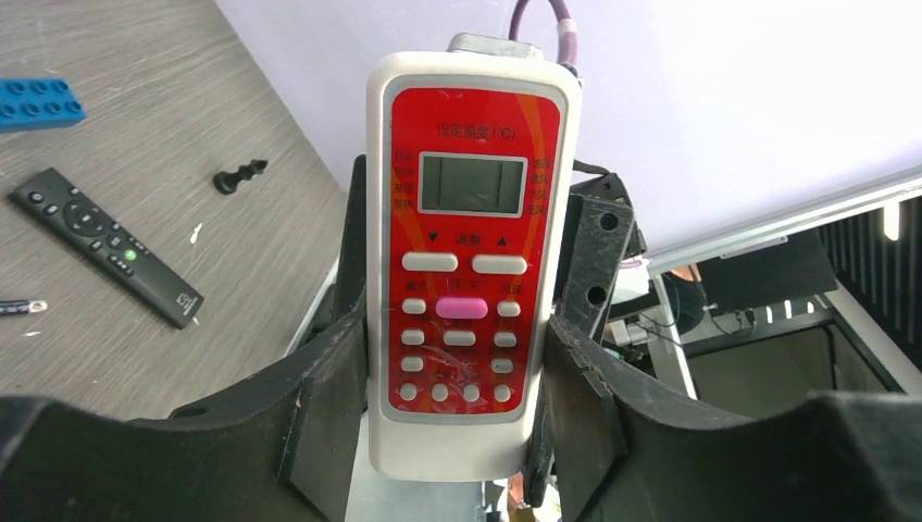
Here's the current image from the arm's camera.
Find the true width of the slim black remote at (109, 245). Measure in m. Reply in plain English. Side to side, the width of the slim black remote at (109, 245) is about 0.037m.
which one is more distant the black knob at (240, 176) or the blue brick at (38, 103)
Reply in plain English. Of the two, the black knob at (240, 176) and the blue brick at (38, 103), the farther is the black knob.
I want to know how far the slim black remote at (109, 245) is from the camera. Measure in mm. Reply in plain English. From the lens, the slim black remote at (109, 245) is about 363mm away.
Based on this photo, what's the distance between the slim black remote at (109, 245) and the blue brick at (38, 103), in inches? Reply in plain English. The slim black remote at (109, 245) and the blue brick at (38, 103) are 4.4in apart.
